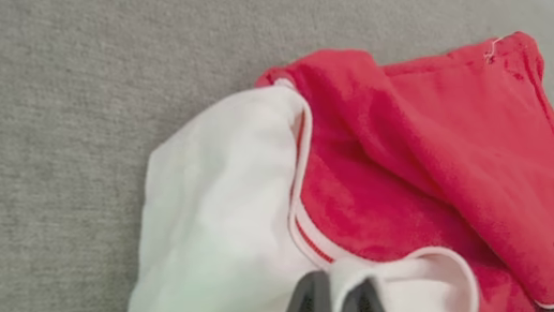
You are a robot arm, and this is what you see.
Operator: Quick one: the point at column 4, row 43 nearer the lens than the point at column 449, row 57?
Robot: yes
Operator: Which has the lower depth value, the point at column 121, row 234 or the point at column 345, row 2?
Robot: the point at column 121, row 234
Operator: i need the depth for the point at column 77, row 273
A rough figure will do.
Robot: about 14 cm
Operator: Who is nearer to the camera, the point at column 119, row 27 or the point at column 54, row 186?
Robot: the point at column 54, row 186
